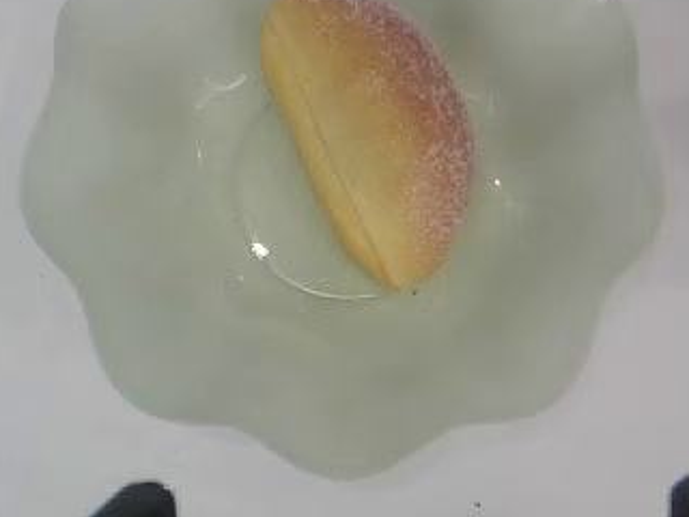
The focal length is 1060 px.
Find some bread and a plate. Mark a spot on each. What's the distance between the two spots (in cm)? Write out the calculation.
Bread: pixel (371, 106), depth ≈ 35.9 cm
Plate: pixel (171, 203), depth ≈ 40.0 cm
Offset across the image ≈ 8.2 cm
Depth offset = 40.0 - 35.9 = 4.1 cm
Total distance = √(offset across the image² + depth offset²) = √(8.2² + 4.1²) = 9.2 cm
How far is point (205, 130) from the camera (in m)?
0.41
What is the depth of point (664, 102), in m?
0.43
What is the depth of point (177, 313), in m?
0.38
